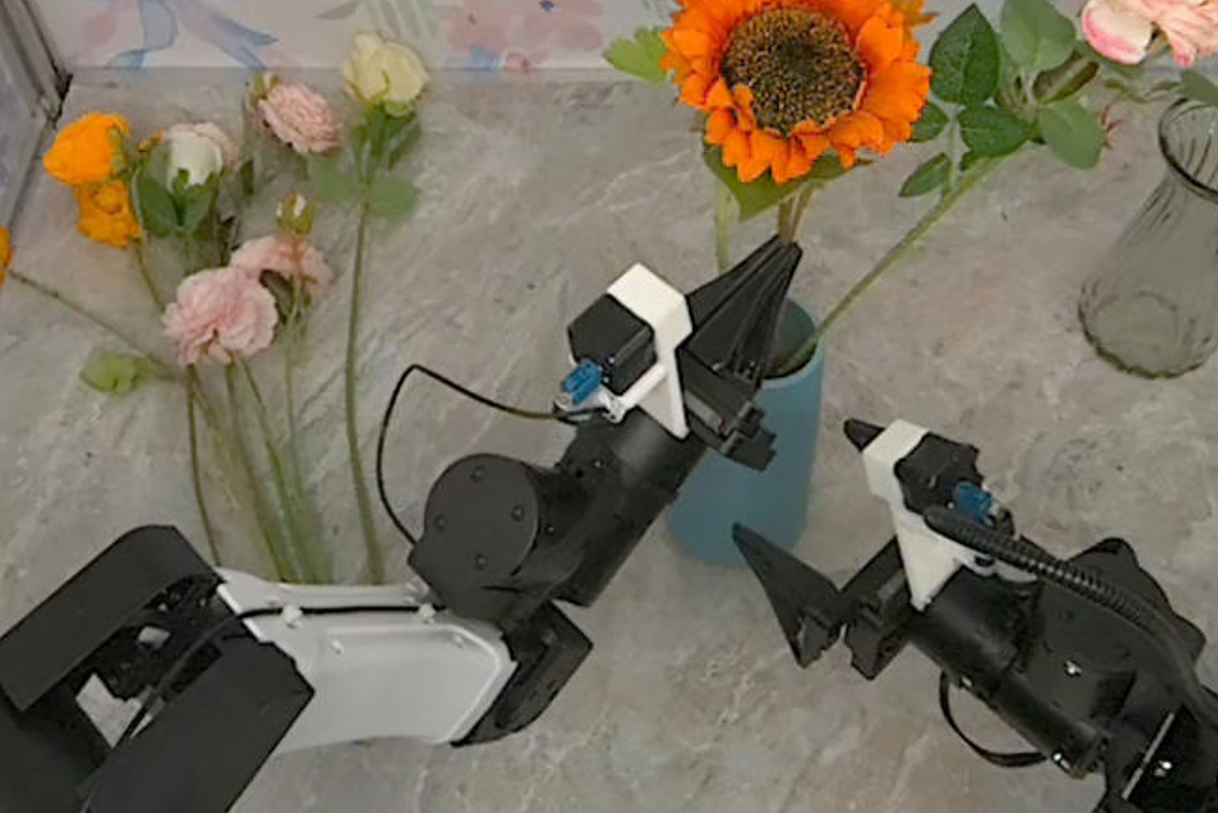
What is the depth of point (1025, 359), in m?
1.058
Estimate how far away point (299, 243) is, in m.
1.062
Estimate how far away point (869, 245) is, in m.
1.126
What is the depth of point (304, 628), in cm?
53.3
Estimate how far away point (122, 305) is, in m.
1.084
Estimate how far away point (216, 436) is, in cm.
99.2
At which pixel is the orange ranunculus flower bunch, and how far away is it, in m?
(85, 149), 1.113 m
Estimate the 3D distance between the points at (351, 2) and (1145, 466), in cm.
74.0
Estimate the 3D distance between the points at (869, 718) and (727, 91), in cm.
50.5
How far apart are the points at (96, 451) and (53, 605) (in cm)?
54.1
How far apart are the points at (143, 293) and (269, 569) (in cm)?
25.9
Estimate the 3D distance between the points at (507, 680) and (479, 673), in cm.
2.0
